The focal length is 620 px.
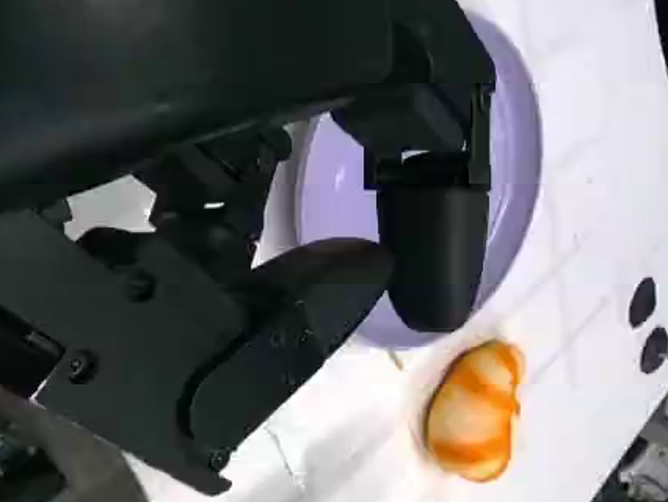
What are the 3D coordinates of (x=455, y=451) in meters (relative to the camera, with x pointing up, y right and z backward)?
(-0.140, 0.085, -0.427)

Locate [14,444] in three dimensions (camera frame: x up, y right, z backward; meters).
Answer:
(-0.266, -0.434, -0.898)

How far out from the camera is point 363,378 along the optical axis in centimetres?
38.9

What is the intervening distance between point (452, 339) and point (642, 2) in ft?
1.081

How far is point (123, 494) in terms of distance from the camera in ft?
3.340

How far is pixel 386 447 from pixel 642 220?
35.4 cm

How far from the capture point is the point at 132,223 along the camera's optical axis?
27.6cm

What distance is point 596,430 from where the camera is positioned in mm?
632

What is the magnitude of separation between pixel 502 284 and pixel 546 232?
62 mm

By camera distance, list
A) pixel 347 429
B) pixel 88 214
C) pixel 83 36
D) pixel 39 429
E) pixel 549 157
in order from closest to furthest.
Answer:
pixel 83 36 → pixel 88 214 → pixel 347 429 → pixel 549 157 → pixel 39 429

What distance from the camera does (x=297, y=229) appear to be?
31.3cm

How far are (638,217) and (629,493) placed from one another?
156.3 cm

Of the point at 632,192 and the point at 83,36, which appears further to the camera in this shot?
the point at 632,192

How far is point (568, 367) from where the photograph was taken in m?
0.557

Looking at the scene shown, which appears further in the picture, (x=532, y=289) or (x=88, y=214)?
(x=532, y=289)

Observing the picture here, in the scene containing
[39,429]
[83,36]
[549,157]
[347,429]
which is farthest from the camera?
[39,429]

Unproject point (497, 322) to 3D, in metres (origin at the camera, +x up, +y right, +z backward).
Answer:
(-0.055, 0.126, -0.468)

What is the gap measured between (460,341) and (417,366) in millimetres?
43

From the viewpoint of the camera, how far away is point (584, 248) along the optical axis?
0.522m

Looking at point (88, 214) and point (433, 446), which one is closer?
point (88, 214)

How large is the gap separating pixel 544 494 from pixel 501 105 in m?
0.400

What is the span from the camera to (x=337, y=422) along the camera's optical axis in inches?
15.13

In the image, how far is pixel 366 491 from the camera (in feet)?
1.369
